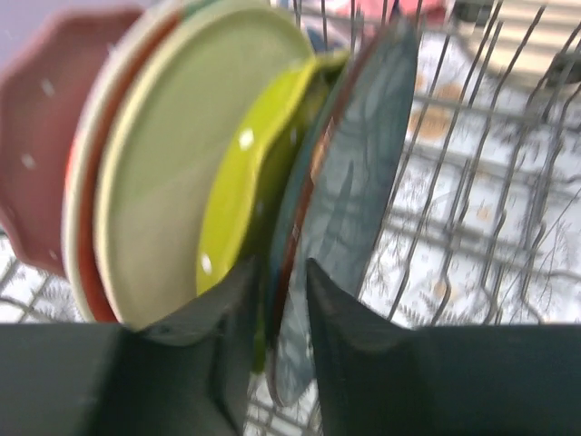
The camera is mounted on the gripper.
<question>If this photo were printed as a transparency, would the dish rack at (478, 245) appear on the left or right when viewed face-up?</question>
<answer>right</answer>
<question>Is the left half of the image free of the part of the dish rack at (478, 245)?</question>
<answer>yes</answer>
